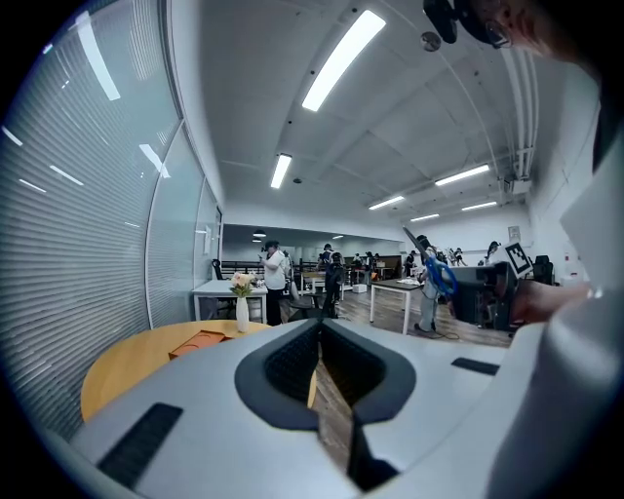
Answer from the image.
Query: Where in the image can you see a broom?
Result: Not in the image.
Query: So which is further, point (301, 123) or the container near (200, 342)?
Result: Point (301, 123).
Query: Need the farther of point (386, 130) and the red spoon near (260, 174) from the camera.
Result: Red spoon not visible.
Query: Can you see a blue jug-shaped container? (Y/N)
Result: N.
